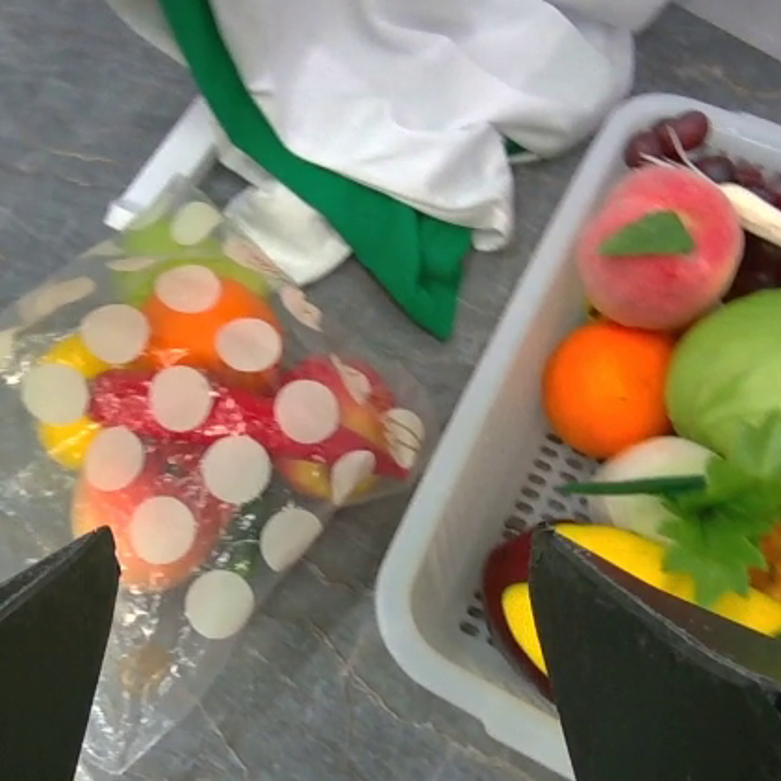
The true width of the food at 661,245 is 0.068 meters.
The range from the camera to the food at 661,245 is 0.320 meters.
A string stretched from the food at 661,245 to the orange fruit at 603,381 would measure 0.072 meters.
